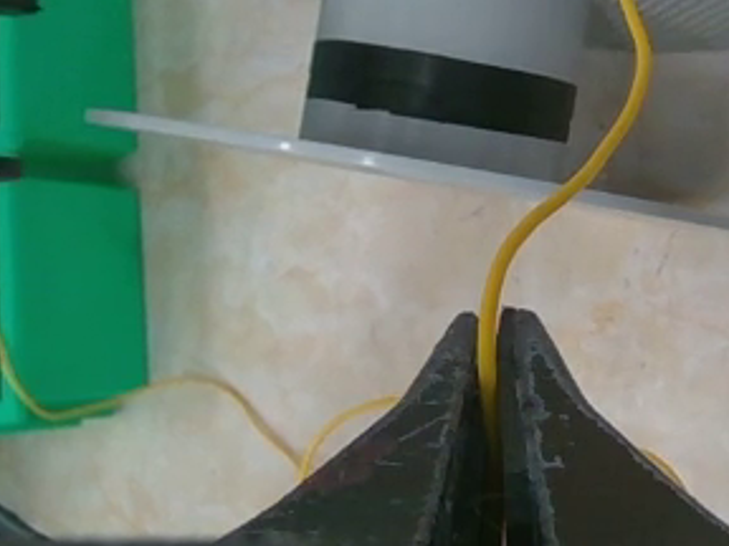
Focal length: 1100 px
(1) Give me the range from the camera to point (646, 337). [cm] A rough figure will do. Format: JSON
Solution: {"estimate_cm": 40}
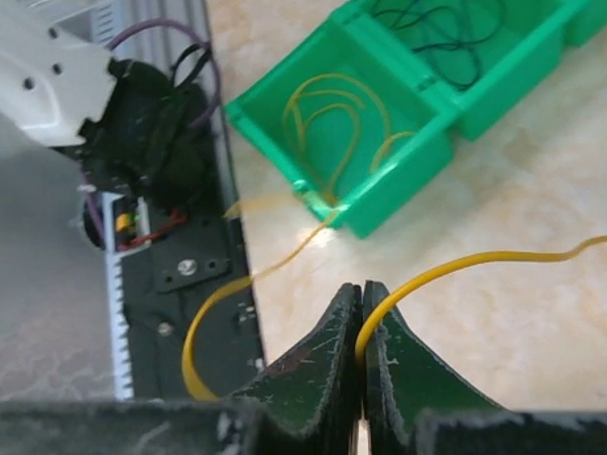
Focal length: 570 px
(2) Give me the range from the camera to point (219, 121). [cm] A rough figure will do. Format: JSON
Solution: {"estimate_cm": 55}
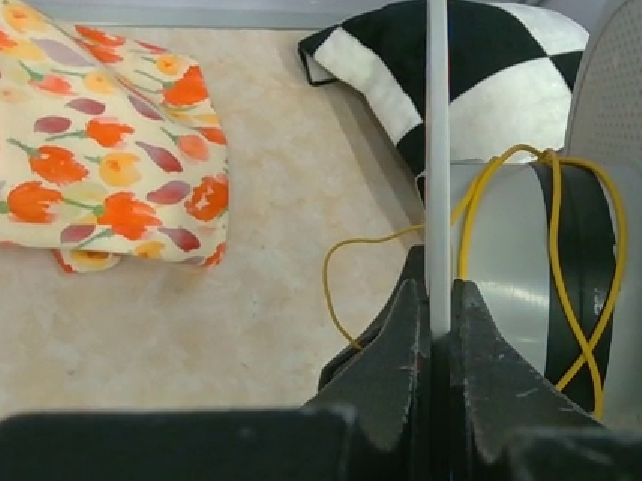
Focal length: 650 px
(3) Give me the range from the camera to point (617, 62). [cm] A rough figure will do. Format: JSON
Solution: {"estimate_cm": 19}
